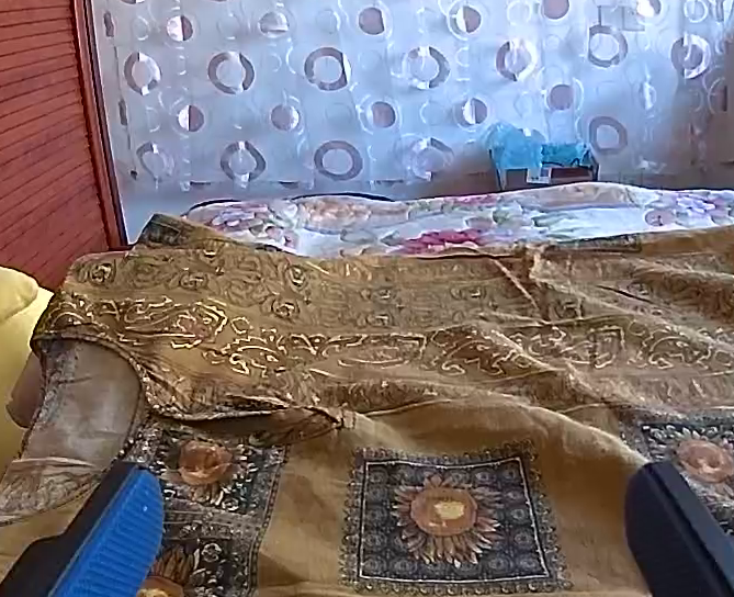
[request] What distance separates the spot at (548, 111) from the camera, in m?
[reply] It's 2.116 metres away.
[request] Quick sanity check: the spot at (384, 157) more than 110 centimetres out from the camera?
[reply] Yes.
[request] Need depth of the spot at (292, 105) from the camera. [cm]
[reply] It's 214.1 centimetres away.
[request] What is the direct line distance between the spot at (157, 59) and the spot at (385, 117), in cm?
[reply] My estimate is 79.4 centimetres.
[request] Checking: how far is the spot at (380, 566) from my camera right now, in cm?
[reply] The camera is 27.3 centimetres from the spot at (380, 566).
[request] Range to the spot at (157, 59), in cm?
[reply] Roughly 208.5 centimetres from the viewpoint.
